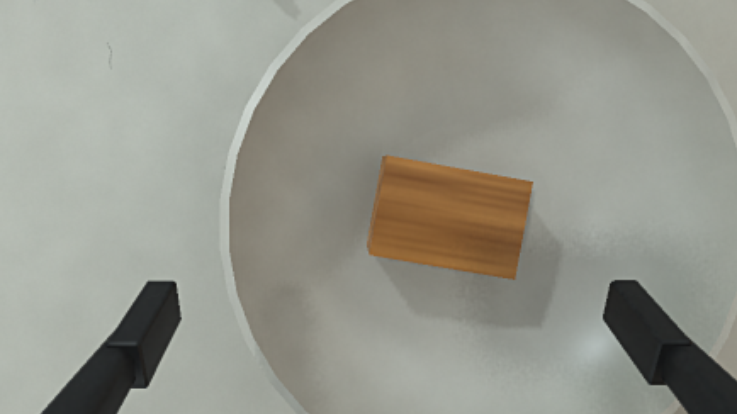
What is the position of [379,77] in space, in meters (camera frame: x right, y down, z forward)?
(0.004, -0.053, 0.210)

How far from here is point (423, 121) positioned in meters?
0.22

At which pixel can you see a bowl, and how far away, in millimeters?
(596, 216), 226 millimeters

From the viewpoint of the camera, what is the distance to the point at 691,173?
20.1cm

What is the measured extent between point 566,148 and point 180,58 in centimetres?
17.0

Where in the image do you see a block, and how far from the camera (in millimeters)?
(449,218), 202 millimeters

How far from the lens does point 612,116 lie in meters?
0.21

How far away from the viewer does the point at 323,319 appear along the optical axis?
0.697 feet

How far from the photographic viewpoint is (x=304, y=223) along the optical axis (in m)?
0.21

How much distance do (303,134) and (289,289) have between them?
0.197 feet

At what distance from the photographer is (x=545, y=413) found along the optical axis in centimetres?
21.0

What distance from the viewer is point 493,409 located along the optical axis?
214mm

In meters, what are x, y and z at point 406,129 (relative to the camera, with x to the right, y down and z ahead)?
(0.016, -0.033, 0.223)

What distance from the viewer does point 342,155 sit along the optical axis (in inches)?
8.59
